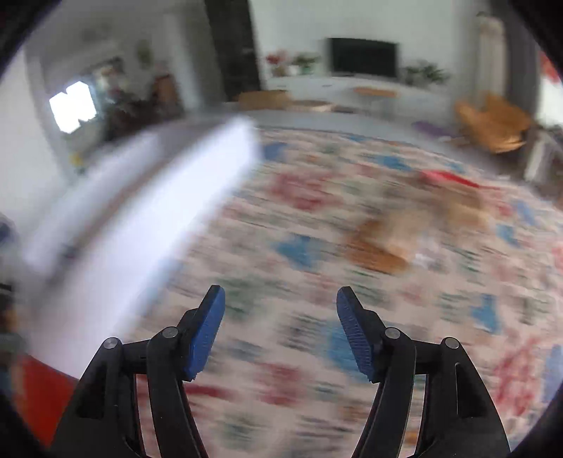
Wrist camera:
The surface at column 360, row 130 vs the patterned cloth at column 303, row 247: is the first one nearer the camera?
Answer: no
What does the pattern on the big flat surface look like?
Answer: Red, blue and greyish patches on white
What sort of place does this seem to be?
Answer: An indoor room
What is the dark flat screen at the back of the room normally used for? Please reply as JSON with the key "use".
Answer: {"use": "showing pictures or video"}
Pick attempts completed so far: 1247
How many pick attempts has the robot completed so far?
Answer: The robot has completed 1247 pick attempts so far.
